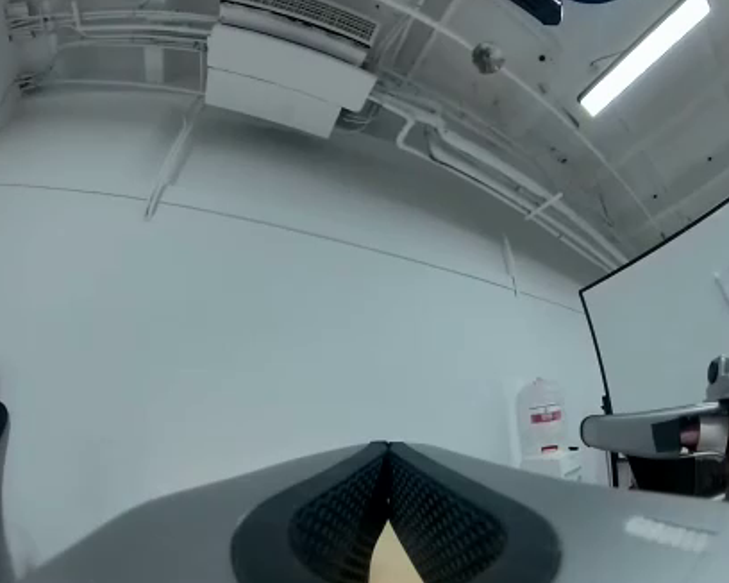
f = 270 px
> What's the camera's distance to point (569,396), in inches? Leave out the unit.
69
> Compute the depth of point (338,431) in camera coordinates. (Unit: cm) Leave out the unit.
105
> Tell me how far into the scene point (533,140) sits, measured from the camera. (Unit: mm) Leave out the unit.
2315
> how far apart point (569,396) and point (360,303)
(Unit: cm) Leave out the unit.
190
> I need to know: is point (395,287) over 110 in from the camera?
no
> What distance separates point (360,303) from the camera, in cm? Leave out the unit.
137
